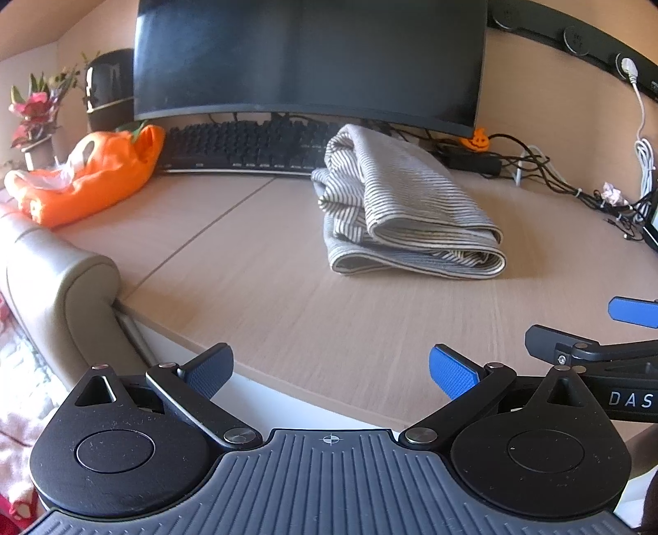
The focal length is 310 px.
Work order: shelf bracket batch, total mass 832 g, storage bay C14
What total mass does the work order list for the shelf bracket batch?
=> 832 g
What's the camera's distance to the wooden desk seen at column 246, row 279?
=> 268 mm
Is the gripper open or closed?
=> Open
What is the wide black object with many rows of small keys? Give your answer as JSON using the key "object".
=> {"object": "keyboard"}
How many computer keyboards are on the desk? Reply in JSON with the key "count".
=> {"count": 1}
